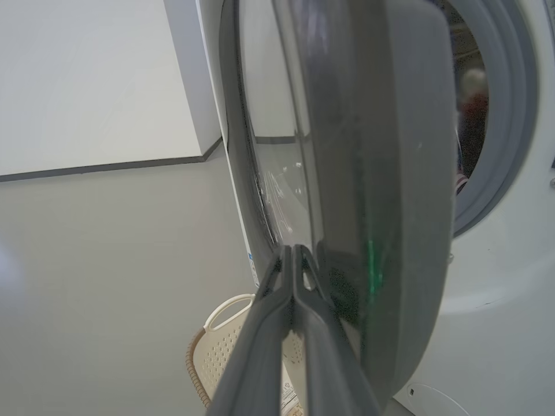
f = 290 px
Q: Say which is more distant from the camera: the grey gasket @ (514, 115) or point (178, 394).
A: point (178, 394)
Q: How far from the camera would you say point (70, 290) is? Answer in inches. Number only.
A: 31.0
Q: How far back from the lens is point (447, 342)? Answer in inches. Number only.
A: 11.6
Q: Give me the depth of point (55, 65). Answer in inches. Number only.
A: 53.7
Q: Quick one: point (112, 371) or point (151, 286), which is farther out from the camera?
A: point (151, 286)
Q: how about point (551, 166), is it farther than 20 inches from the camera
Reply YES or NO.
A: NO.
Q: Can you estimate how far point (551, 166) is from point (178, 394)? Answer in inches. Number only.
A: 24.3
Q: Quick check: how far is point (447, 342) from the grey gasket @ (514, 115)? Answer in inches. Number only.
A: 9.3
